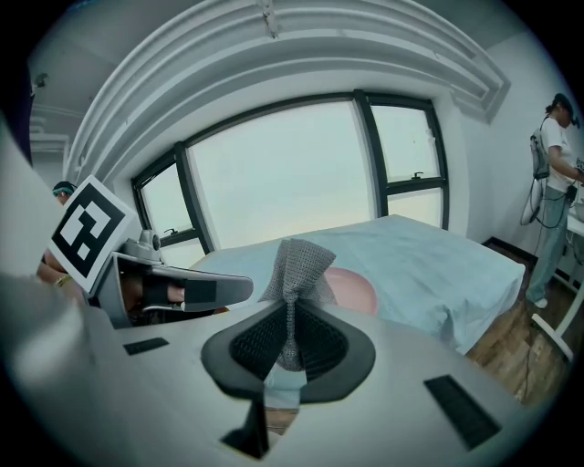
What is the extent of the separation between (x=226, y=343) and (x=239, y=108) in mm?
1418

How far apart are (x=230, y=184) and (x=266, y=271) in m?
1.000

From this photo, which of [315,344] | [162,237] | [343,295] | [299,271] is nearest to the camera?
[315,344]

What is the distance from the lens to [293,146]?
41.97 inches

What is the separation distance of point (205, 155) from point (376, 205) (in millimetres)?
1680

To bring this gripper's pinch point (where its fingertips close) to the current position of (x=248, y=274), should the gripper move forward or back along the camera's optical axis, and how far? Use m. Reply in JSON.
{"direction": "forward", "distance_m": 0.437}

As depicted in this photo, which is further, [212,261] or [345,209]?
[345,209]

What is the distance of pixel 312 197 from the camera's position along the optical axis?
46.88 inches

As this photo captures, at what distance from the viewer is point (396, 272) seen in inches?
13.09

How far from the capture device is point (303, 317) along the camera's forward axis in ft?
0.283

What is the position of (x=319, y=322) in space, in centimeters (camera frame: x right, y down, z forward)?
(1.7, 5.1, 7.0)

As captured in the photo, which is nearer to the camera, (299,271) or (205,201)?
(299,271)

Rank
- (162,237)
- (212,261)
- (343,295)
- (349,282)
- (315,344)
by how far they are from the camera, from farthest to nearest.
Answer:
(162,237), (212,261), (349,282), (343,295), (315,344)

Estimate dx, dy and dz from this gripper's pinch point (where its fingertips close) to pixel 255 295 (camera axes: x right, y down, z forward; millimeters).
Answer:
(-100, 143, 297)

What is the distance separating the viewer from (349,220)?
48.57 inches

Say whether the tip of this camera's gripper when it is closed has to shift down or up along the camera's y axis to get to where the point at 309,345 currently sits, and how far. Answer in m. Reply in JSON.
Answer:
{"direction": "down", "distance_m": 0.025}

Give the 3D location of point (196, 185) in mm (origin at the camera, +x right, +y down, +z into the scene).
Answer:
(-944, -476, 1195)

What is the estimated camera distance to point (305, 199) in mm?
1197

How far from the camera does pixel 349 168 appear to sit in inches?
43.26

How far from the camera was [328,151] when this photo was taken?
3.505ft

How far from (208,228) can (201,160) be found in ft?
2.280

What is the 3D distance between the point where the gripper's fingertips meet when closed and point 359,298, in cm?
26.7

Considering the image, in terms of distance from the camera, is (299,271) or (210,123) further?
(210,123)

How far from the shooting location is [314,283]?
0.108m

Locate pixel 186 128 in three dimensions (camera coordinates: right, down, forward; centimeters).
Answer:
(-91.2, -92.3, 86.3)

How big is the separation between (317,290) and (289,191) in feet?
3.773

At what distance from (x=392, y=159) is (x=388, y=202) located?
1.373 feet
